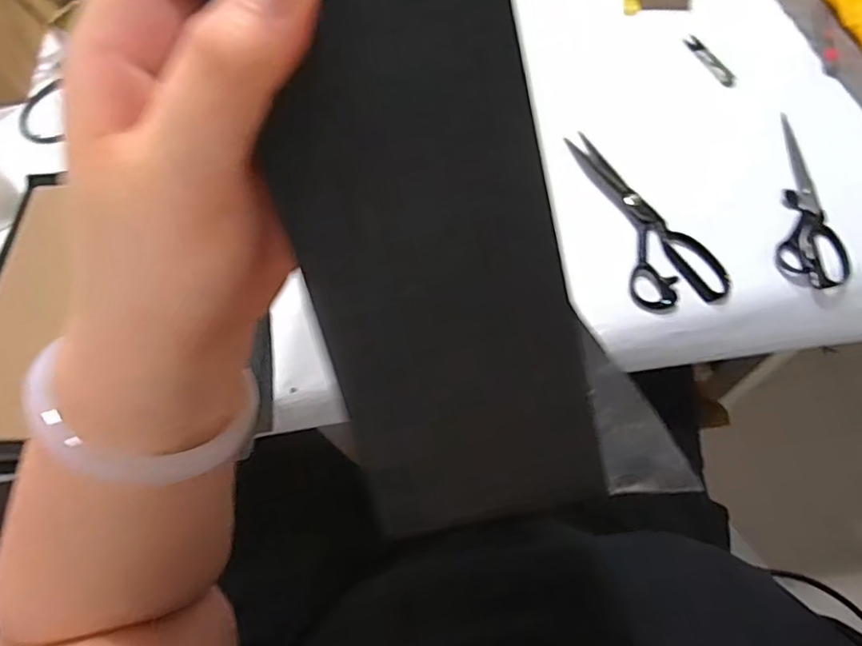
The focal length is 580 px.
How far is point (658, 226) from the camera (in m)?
0.631
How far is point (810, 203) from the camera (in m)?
0.640
